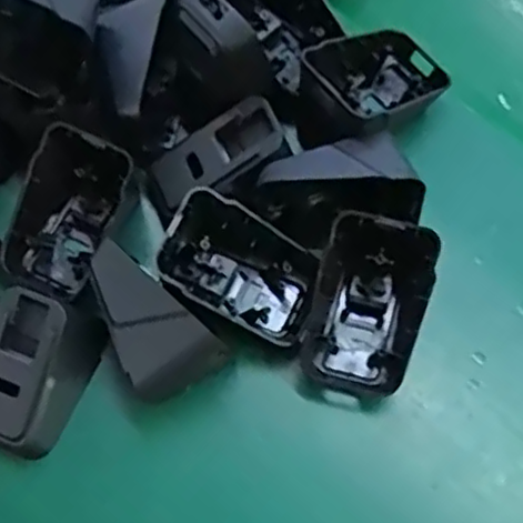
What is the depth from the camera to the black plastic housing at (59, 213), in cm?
33.2
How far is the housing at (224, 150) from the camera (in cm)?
33.0
